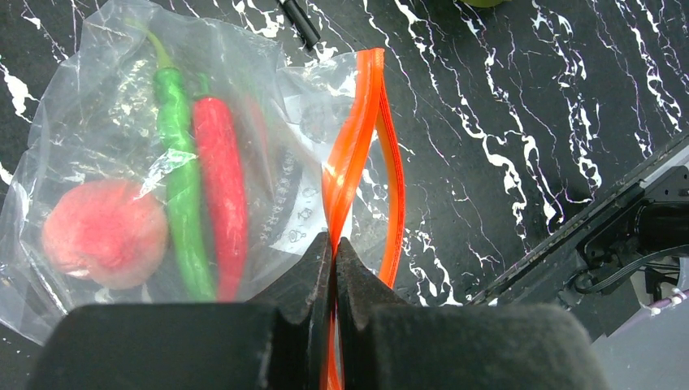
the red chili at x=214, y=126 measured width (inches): 1.1
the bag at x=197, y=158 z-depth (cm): 26.8
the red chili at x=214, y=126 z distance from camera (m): 0.274
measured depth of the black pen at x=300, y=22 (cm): 29.9
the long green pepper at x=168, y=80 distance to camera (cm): 27.2
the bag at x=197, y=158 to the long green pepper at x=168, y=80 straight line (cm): 6.6
